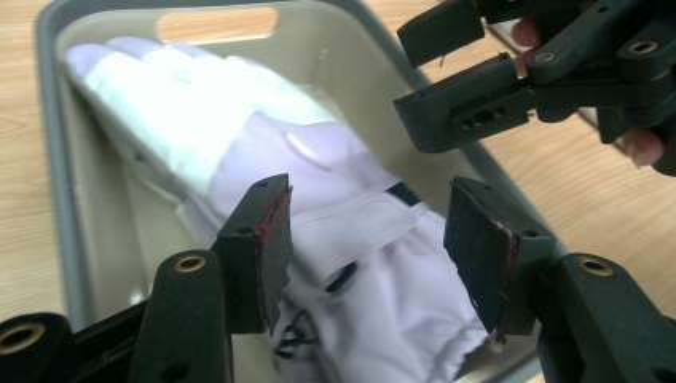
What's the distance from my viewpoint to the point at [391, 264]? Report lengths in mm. It's 147 mm away.
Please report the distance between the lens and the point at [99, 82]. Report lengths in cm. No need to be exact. About 17 cm.
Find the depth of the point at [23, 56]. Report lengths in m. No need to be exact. Its depth is about 0.27 m.
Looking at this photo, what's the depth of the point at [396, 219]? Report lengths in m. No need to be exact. 0.16 m from the camera.
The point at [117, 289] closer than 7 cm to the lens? no
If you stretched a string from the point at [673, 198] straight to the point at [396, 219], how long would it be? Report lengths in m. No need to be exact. 0.36 m
